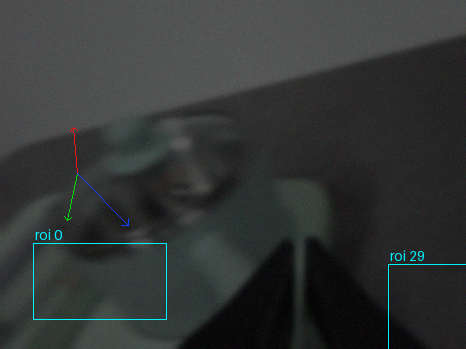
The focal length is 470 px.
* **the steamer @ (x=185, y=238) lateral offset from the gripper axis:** left: 7 centimetres
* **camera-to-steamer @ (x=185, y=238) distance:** 29 centimetres
